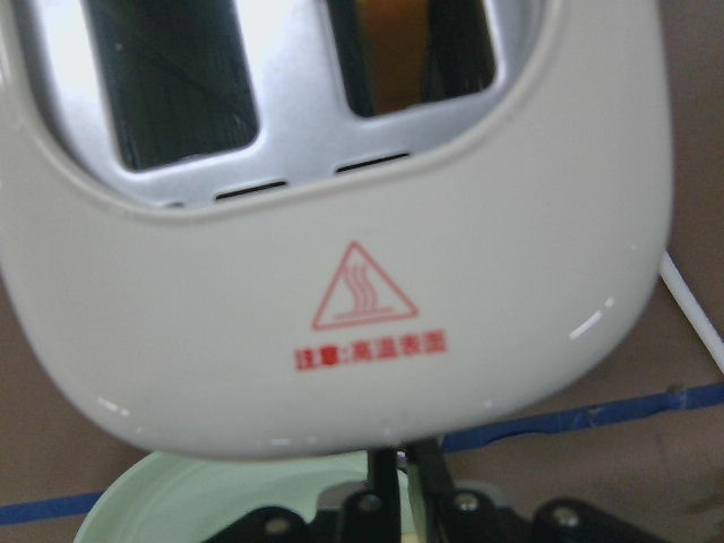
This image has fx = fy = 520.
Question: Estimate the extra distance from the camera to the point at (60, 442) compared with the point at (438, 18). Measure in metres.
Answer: Just about 0.159 m.

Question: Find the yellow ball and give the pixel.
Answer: I can't find the yellow ball in this picture.

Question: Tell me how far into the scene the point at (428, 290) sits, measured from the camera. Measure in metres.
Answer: Roughly 0.088 m.

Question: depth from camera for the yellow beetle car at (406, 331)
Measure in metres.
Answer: I can't tell, because I don't see any yellow beetle car.

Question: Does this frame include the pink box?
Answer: No

